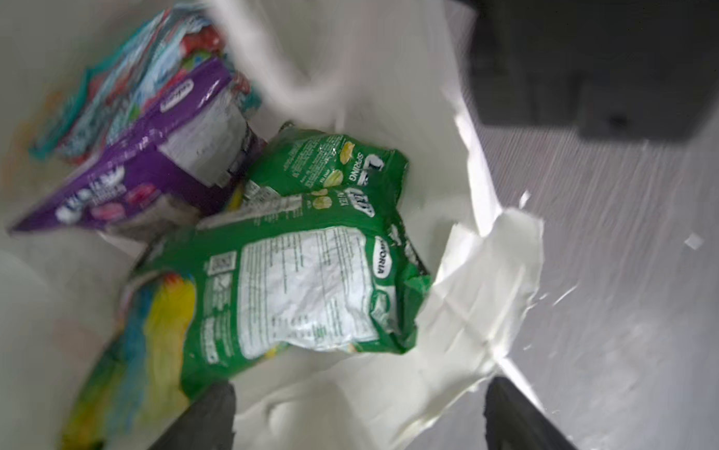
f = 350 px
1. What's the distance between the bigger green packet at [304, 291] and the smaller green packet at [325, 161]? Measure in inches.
It's about 3.4 inches.
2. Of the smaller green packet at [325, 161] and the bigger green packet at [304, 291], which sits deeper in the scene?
The smaller green packet is the more distant one.
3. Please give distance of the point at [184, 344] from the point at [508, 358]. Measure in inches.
Straight line: 8.3 inches.
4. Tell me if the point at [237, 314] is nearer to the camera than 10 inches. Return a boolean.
True
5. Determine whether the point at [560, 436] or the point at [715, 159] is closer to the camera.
It looks like the point at [560, 436] is nearer.
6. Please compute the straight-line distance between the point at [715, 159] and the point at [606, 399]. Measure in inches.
Roughly 7.4 inches.
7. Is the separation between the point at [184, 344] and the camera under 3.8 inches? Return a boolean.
False
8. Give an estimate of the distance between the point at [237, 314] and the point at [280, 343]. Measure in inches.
Somewhere around 0.8 inches.
